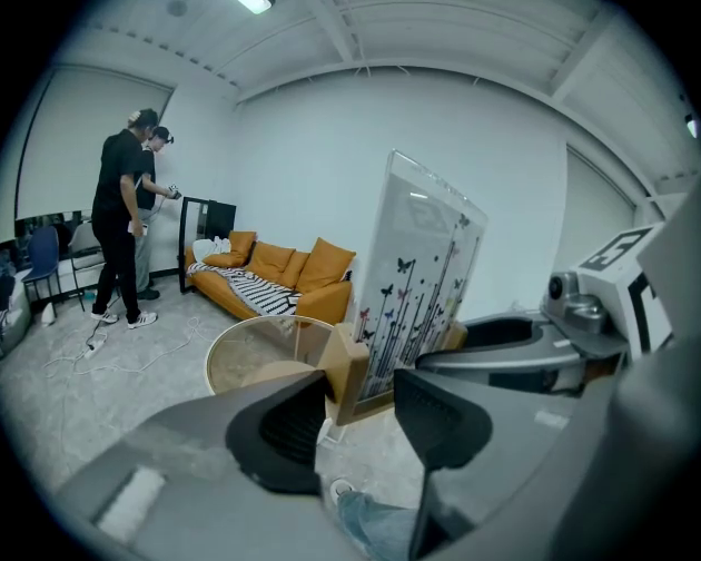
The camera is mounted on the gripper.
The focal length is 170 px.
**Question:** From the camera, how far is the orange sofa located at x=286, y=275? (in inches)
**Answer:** Close to 52.9 in.

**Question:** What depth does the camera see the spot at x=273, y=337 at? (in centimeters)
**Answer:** 80.8 cm.

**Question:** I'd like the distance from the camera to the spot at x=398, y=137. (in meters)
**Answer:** 1.072 m from the camera.

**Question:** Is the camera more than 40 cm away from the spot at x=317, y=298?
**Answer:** yes

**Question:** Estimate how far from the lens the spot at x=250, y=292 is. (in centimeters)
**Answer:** 110.7 cm.

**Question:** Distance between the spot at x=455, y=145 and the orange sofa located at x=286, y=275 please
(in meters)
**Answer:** It's about 1.695 m.

